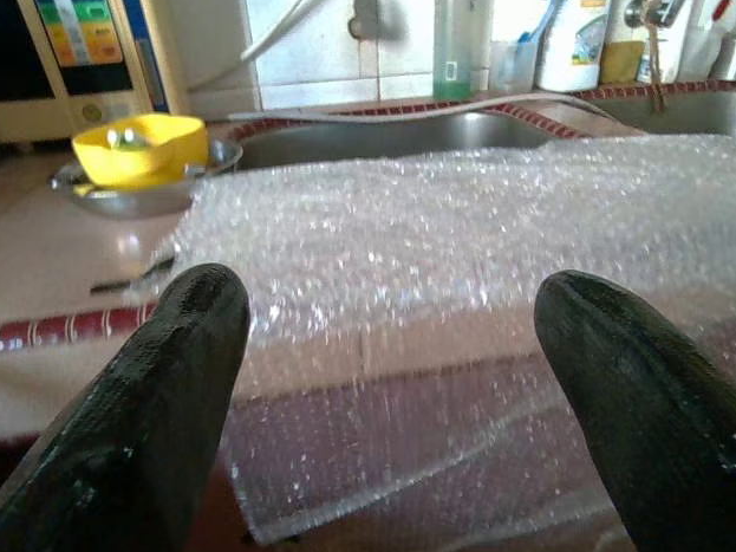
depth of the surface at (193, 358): 2.9 inches.
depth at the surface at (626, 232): 11.5 inches.
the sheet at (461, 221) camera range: 12.0 inches.
